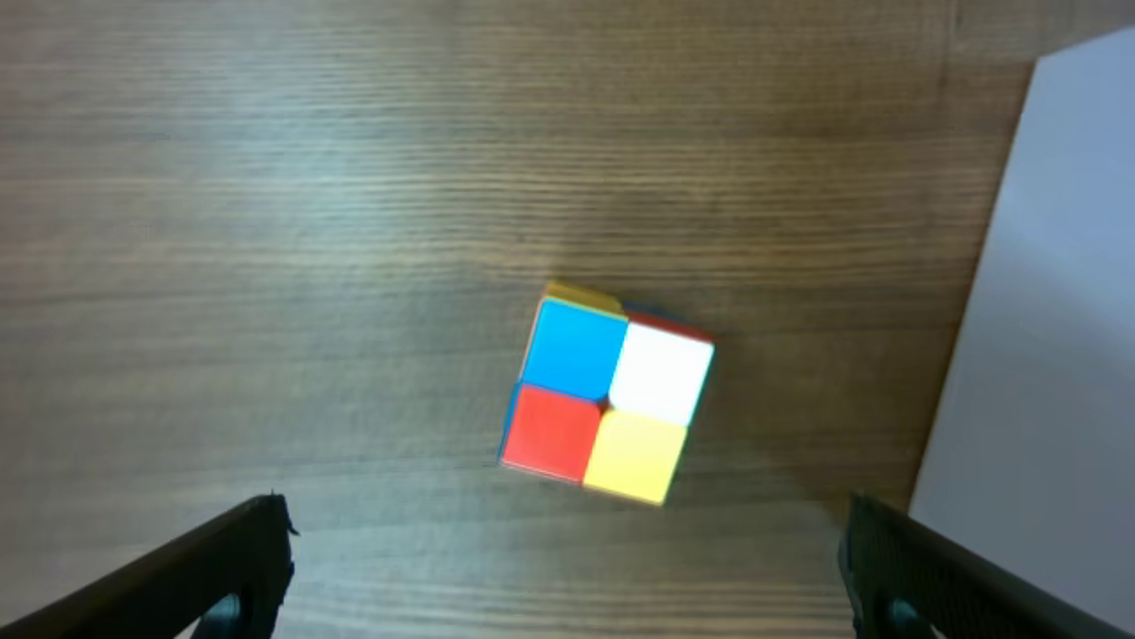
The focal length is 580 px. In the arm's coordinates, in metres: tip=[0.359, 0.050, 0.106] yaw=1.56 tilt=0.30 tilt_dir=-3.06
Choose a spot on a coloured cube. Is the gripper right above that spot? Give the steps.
Coloured cube: pixel (616, 361)
Spot straight below the gripper: (570, 407)
Error right in the image ~ 0.012 m
Error up in the image ~ 0.013 m
Image right, in the arm's axes = (cos(yaw), sin(yaw)) = (cos(1.56), sin(1.56)) = (0.011, 1.000)
Image up, in the arm's axes = (-sin(yaw), cos(yaw)) = (-1.000, 0.011)
Move = error right * image right + error up * image up = 0.012 * (0.011, 1.000) + 0.013 * (-1.000, 0.011) = (-0.013, 0.012) m
New position = tip + move = (0.359, 0.050) + (-0.013, 0.012) = (0.346, 0.062) m
Distance to move = sqrt((-0.013)**2 + 0.012**2) = 0.018 m
Lined up (within 0.02 m)? 0.018 < 0.02, so yes
